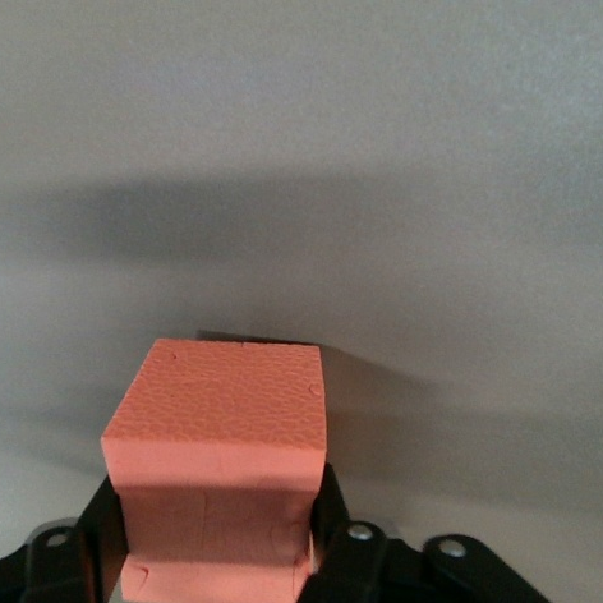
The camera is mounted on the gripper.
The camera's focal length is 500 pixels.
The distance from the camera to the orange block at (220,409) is 14 cm.
